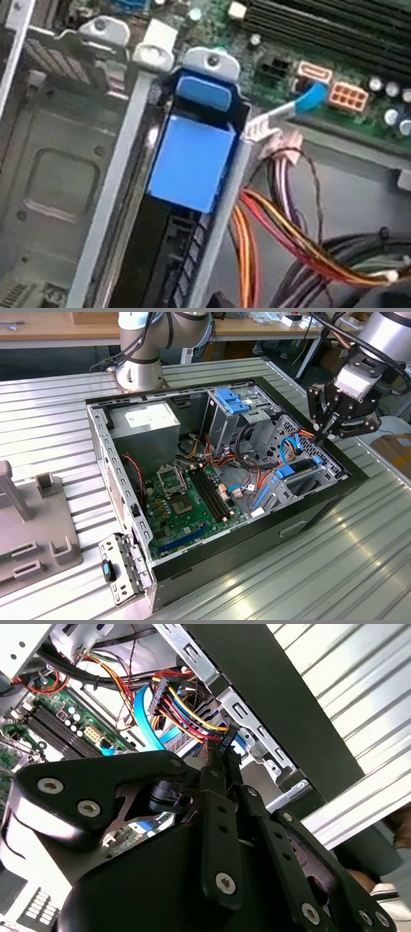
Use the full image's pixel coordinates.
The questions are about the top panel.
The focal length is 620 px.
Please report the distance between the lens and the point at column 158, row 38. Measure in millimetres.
284 mm

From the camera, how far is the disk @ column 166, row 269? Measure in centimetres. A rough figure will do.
20 cm

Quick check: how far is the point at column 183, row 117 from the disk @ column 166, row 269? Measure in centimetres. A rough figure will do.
5 cm

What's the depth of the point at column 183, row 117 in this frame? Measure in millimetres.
195 mm

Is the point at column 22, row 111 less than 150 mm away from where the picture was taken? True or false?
false

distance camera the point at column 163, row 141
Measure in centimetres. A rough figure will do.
19 cm

